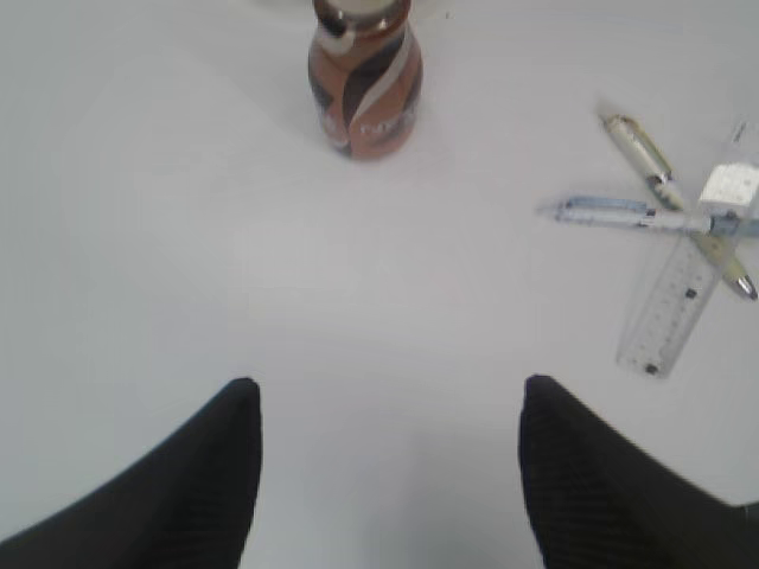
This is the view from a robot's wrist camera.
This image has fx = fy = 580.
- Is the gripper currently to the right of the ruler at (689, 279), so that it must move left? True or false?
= false
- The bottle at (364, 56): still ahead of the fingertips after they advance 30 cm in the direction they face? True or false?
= false
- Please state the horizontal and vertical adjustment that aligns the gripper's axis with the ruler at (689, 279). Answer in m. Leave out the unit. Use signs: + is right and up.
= 0.176, -0.058
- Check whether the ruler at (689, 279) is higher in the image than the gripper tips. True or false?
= true
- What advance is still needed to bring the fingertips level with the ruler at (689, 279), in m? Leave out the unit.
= 0.216
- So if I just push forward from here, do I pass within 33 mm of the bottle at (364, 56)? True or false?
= false
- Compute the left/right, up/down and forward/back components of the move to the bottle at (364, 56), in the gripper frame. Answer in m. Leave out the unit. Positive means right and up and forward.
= -0.010, 0.067, 0.150
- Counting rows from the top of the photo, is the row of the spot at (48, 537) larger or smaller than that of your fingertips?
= larger
